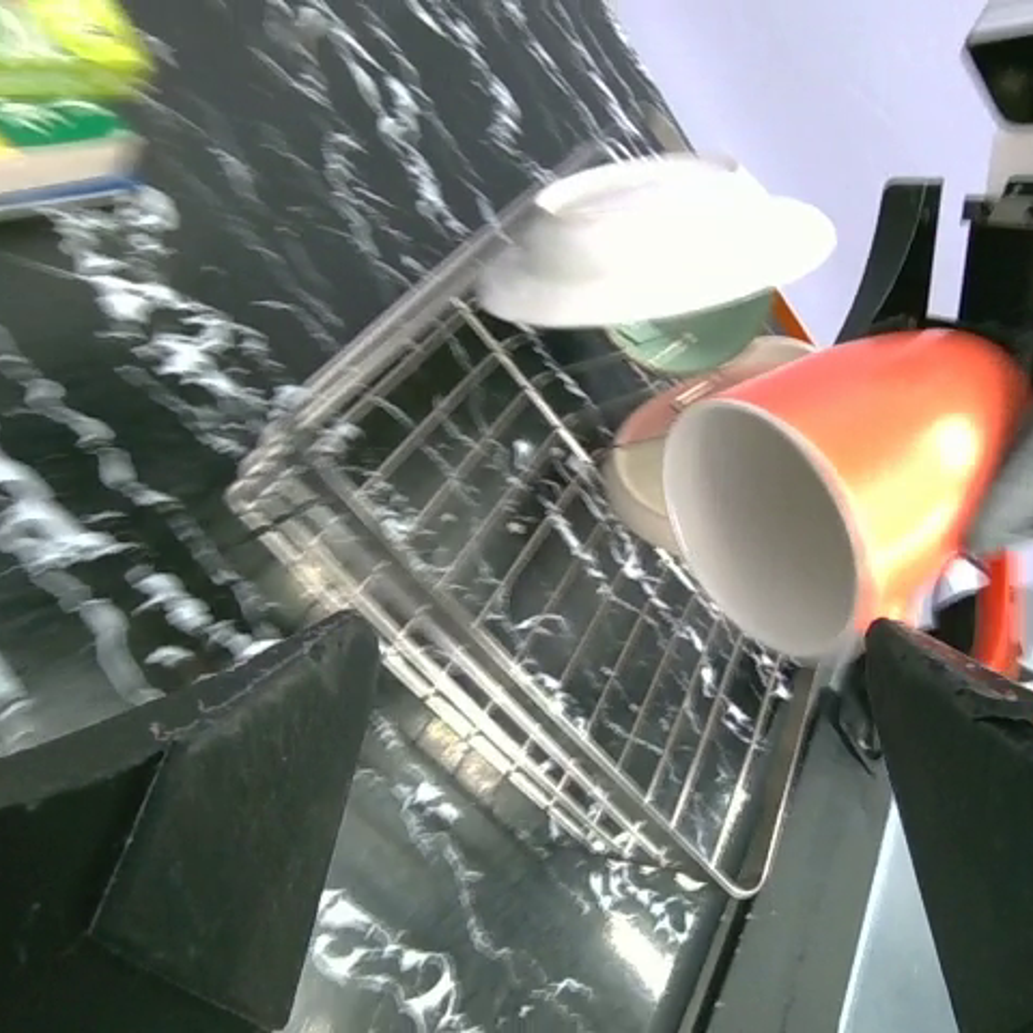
The physical width of the orange-red cup comes out to 10.7 centimeters.
Along the camera's viewing axis, the orange-red cup is 22.2 centimeters out.
